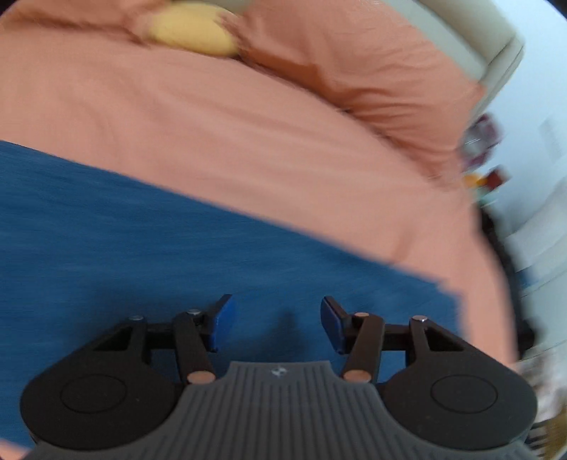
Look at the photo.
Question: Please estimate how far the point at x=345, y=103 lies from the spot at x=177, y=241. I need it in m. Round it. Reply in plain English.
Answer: The distance of the point at x=345, y=103 from the spot at x=177, y=241 is about 0.46 m.

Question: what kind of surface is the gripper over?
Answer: It looks like a bed or sofa covered in peach-orange fabric.

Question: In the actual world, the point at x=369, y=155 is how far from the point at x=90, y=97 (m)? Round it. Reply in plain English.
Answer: As the crow flies, the point at x=369, y=155 to the point at x=90, y=97 is 0.43 m.

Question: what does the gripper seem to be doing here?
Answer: Probably handling the dark blue fabric

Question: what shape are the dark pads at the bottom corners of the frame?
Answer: They're rounded, roughly oval pads.

